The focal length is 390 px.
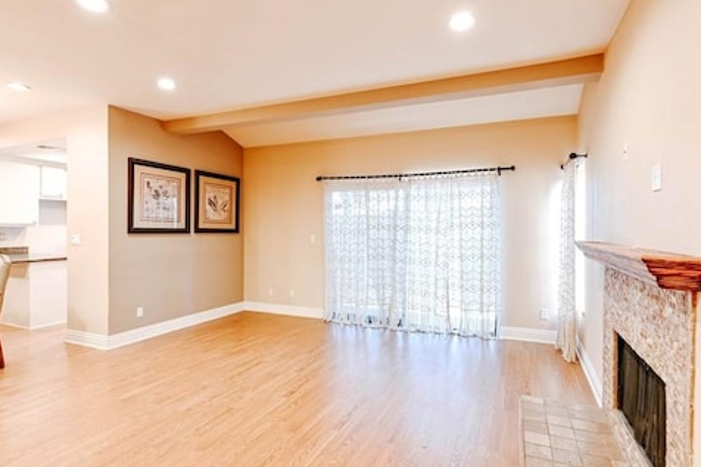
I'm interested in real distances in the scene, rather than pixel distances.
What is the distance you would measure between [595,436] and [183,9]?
3.49 meters

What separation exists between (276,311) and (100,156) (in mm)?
3100

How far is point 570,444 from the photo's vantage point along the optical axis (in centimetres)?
218

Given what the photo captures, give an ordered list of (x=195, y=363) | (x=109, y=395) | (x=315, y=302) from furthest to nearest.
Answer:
(x=315, y=302) > (x=195, y=363) > (x=109, y=395)

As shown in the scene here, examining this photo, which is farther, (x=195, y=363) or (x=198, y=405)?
(x=195, y=363)

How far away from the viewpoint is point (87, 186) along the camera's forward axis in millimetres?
4209

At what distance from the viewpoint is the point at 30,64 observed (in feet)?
10.0

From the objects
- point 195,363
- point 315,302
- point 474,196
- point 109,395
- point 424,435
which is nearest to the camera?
point 424,435

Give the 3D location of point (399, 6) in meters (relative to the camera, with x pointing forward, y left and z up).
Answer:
(2.26, -0.29, 1.33)

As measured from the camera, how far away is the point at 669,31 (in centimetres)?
163

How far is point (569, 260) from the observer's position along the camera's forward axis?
385 centimetres

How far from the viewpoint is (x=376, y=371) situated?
352 cm

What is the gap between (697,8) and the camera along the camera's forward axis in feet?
4.51

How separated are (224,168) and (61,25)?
3273 mm

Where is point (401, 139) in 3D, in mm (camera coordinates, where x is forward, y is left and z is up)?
(5071, -665, 1239)

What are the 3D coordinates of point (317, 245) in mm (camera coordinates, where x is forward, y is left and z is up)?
(5631, 487, -172)

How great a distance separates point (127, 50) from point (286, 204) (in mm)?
3191

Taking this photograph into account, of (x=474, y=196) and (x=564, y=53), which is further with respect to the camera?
(x=474, y=196)

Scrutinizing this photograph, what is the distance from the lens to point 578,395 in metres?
2.96

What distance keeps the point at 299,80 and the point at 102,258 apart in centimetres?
285

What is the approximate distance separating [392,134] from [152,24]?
10.6 ft

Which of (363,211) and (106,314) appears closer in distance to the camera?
(106,314)

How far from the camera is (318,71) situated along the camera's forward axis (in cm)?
317
